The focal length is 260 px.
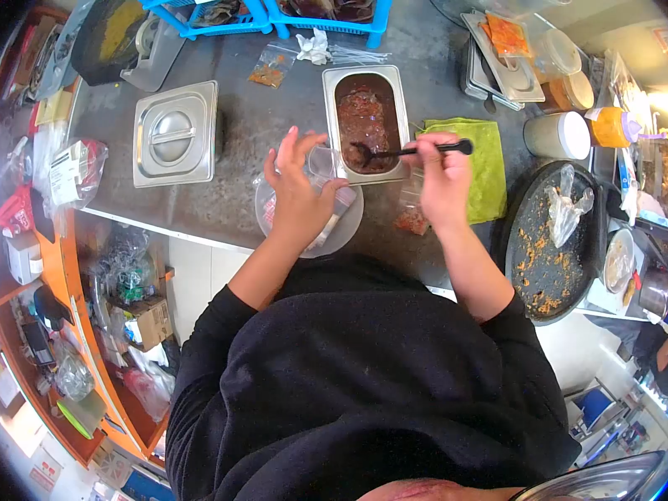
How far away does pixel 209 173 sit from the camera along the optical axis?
35.1 centimetres

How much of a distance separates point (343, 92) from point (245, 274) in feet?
1.098

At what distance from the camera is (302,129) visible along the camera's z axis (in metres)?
0.417

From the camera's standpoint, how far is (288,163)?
0.269 metres

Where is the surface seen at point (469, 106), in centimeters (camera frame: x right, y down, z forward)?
(26.1, -28.0, 39.3)

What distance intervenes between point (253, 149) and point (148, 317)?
1.231 m

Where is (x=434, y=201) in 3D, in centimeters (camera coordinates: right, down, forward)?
(11.5, -5.6, 27.6)

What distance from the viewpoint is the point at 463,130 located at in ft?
1.284

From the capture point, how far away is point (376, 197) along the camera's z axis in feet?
1.482

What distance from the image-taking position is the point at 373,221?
0.463 metres

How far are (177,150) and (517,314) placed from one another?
581 millimetres

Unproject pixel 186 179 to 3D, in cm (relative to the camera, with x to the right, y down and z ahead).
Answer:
(-23.8, -11.3, 35.5)

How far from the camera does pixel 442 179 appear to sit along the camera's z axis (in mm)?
269

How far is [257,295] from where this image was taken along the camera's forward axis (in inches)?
12.46

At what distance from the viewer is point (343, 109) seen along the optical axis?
0.391m
